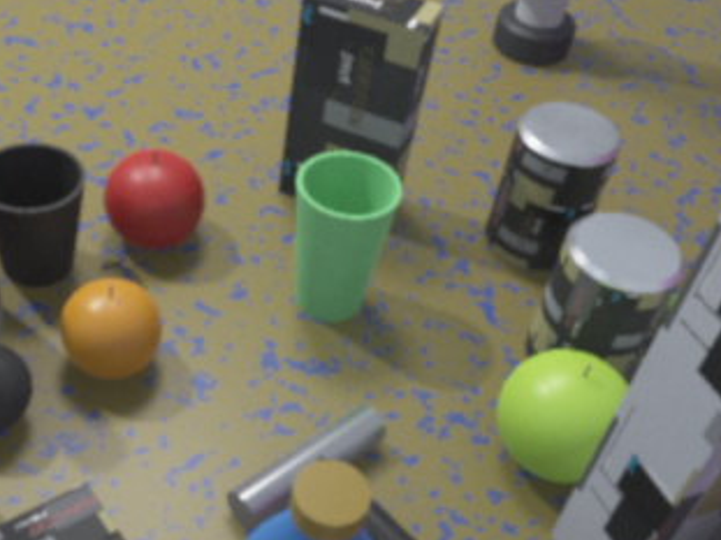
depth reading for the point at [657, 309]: 678 mm
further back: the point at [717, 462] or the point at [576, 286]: the point at [576, 286]
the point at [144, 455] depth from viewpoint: 638 mm
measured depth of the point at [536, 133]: 760 mm
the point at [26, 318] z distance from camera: 704 mm
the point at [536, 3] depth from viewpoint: 1008 mm
